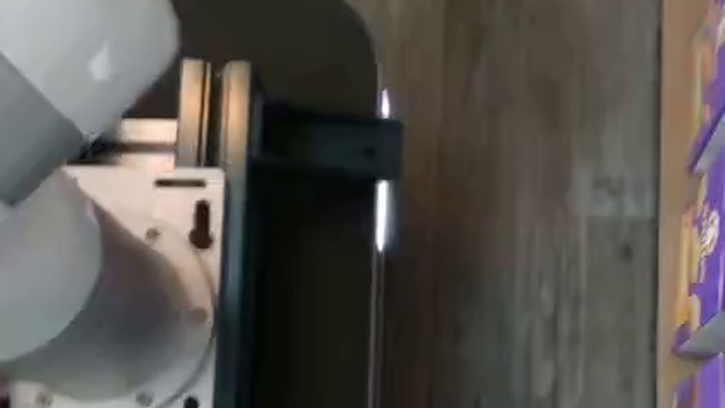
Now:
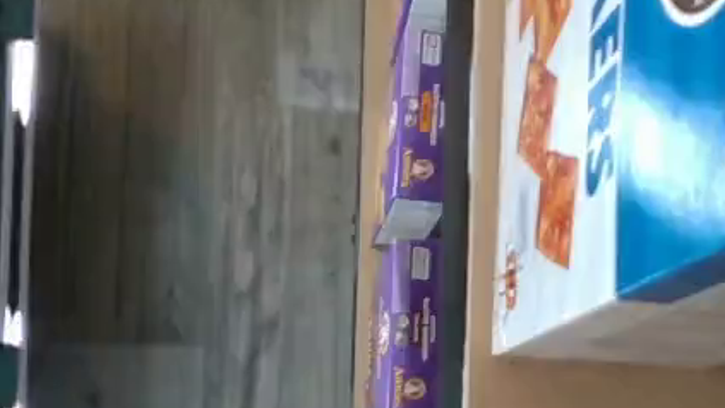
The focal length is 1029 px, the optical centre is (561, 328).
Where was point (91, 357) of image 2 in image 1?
out of view
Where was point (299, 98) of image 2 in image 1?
[593, 208]
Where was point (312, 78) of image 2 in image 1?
[606, 187]
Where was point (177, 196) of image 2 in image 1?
[482, 308]
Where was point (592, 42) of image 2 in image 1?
out of view
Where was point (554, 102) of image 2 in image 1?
out of view
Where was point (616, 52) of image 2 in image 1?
out of view
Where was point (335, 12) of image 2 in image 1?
[626, 124]
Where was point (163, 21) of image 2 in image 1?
[469, 142]
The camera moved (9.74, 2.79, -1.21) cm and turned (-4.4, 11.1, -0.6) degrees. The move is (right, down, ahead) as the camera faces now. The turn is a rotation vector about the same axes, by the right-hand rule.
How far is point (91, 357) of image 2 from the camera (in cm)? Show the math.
Same point in image 1: out of view, so can't triangulate
Depth by eye ≈ 97.9 cm
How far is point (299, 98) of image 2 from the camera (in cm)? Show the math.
Same point in image 1: (593, 208)
Lens distortion: small
Corrected for the turn = (593, 208) rotated by (4.4, -11.1, 0.6) degrees = (393, 124)
Disparity in x = 393 − 299 = 94 px
Pixels from centre = 393 − 561 = -168 px
Depth = (focal length × move right − pixels from centre × move ahead) ÷ disparity = (1029 × 9.74 − (-168) × (-1.21)) ÷ 94 = (10022.46 − 203.28) ÷ 94 = 9819.18 ÷ 94 = 104.5 cm
